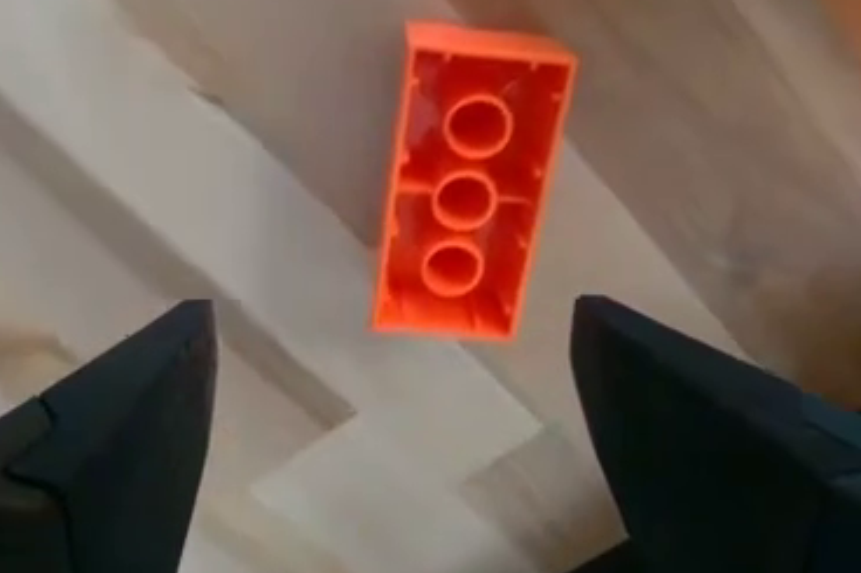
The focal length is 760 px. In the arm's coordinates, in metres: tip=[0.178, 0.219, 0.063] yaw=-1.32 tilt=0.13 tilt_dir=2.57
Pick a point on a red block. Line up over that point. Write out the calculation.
Red block: at (476, 185)
Where the gripper would land: (407, 181)
Gap right in the image ≈ 0.014 m
Gap up in the image ≈ -0.003 m
Image right, in the arm's axes = (cos(yaw), sin(yaw)) = (cos(-1.32), sin(-1.32)) = (0.248, -0.969)
Image up, in the arm's axes = (-sin(yaw), cos(yaw)) = (0.969, 0.248)
Move = gap right × image right + gap up × image up = 0.014 × (0.248, -0.969) + (-0.003) × (0.969, 0.248) = (0.001, -0.014) m
Goal = tip + move = (0.178, 0.219) + (0.001, -0.014) = (0.179, 0.205) m
Distance to move = √(0.001² + (-0.014)²) = 0.014 m
Lined up to begin with (within 0.02 m)? 0.014 < 0.02, so yes
